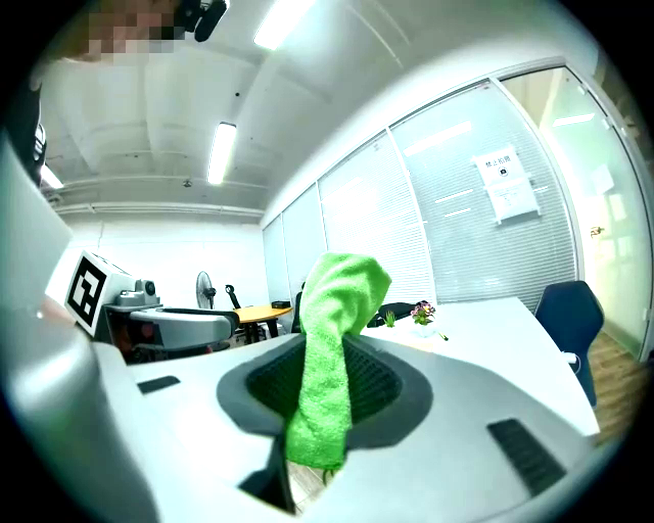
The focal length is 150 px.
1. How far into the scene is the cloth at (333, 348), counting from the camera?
about 0.09 meters
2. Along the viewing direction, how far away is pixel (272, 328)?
about 1.50 meters
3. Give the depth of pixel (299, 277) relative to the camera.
about 2.38 meters
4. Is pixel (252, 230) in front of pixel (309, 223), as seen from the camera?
no
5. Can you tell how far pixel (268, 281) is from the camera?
about 3.43 meters
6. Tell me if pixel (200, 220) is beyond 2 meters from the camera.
yes
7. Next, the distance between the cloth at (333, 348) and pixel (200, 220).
about 4.18 meters
